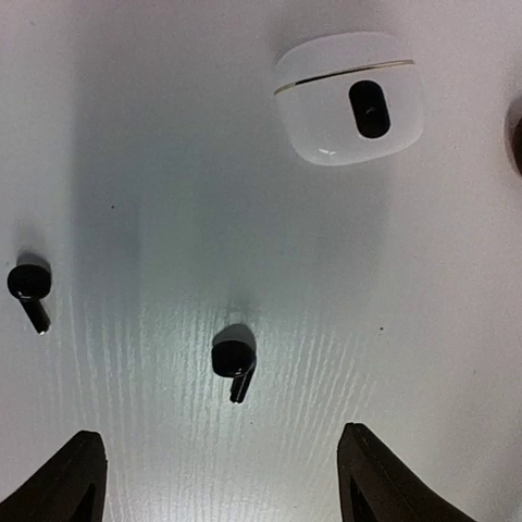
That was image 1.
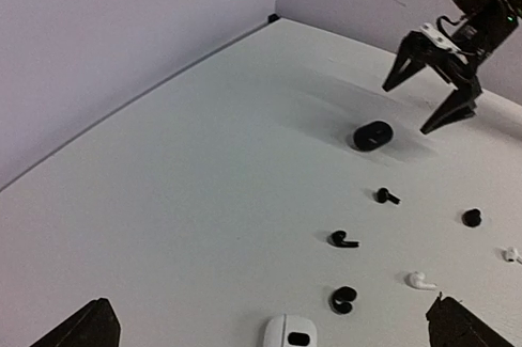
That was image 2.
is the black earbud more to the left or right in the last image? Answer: right
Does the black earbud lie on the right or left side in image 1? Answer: left
